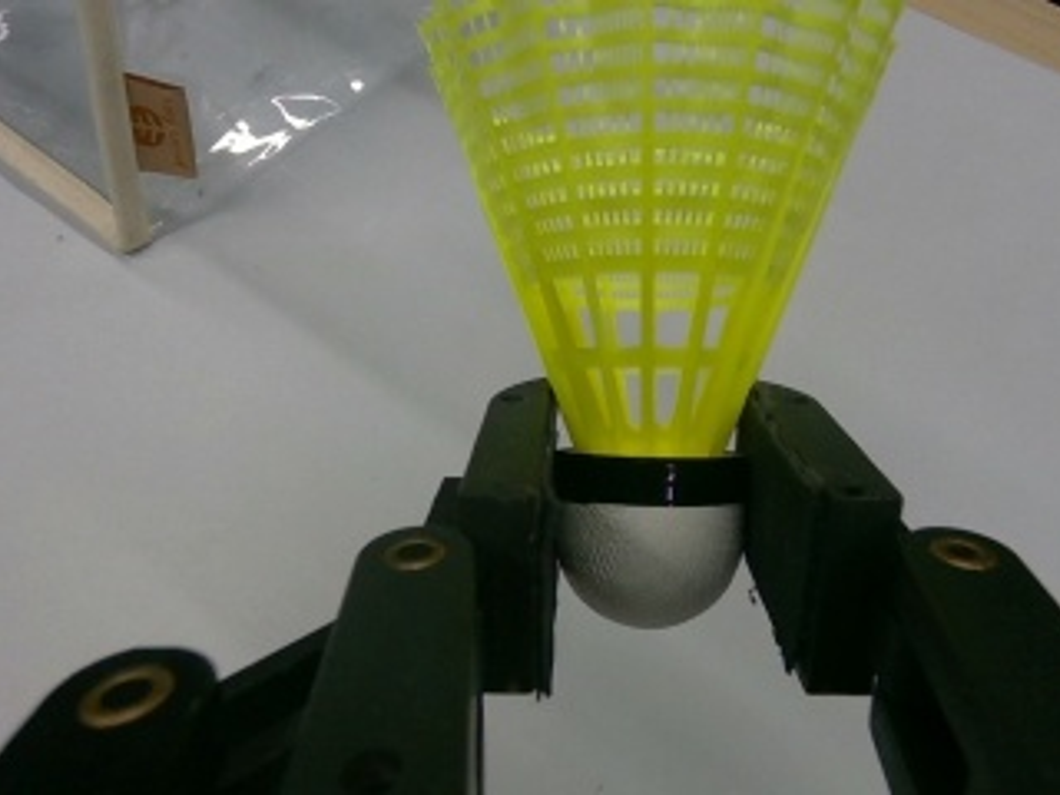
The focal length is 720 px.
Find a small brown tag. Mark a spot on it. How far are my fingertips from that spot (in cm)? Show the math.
Where the fingertips would meet: pixel (645, 438), depth ≈ 11.2 cm
Small brown tag: pixel (163, 134), depth ≈ 23.0 cm
Ahead = object depth - fingertip depth = 23.0 - 11.2 = 11.8 cm
Right of the fingertips ≈ -14.5 cm
Down from the fingertips ≈ -9.1 cm
Total distance = √(ahead² + right² + down²) = √(11.8² + (-14.5)² + (-9.1)²) = 20.8 cm
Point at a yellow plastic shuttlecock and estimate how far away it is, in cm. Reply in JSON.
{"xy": [660, 117], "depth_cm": 7.4}
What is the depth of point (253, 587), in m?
0.200
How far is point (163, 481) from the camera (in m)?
0.212
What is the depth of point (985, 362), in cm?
25.1
